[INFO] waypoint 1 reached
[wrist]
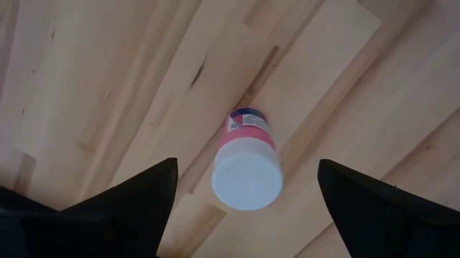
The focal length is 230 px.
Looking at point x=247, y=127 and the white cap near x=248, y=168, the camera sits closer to the white cap near x=248, y=168.
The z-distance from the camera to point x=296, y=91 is 17.9cm.
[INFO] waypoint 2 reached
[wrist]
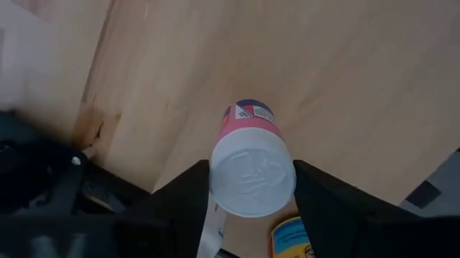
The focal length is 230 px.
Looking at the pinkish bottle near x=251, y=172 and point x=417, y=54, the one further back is point x=417, y=54.
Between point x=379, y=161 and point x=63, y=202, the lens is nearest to point x=379, y=161.
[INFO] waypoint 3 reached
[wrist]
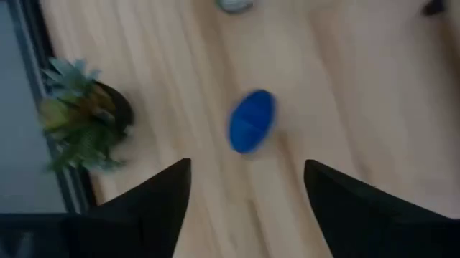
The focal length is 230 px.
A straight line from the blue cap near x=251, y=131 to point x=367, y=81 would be 16.8cm long.
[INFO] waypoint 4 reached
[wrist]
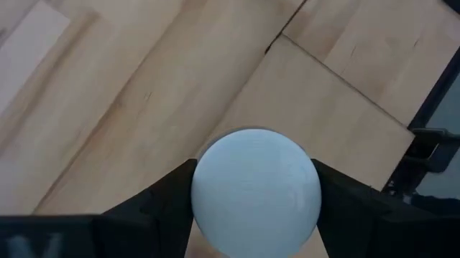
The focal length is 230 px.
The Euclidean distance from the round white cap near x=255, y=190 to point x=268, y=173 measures 0.8cm.
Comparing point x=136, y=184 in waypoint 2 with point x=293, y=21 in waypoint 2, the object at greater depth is point x=136, y=184 in waypoint 2.
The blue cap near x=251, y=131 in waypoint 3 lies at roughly 21.9cm from the camera.
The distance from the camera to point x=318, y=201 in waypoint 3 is 9.5cm.
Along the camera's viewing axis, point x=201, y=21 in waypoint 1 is 16.3cm out.
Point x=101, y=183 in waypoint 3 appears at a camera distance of 36.8cm.
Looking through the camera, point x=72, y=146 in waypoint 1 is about 21.0cm away.
